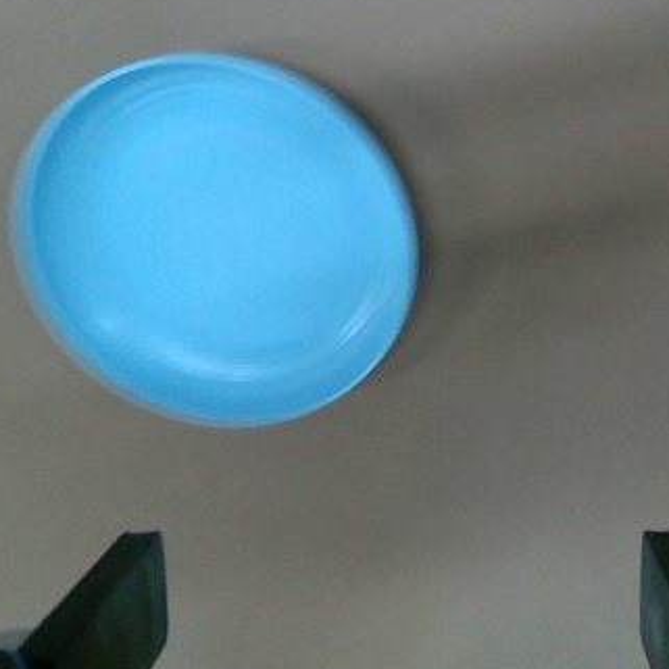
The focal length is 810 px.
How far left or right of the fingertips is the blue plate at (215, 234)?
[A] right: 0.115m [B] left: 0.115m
[B]
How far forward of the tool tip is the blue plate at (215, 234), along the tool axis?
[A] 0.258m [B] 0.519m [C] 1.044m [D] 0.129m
[A]
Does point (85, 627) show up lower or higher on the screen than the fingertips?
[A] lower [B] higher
[A]
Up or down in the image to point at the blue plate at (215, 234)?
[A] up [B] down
[A]
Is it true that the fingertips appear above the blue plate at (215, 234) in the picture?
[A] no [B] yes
[A]
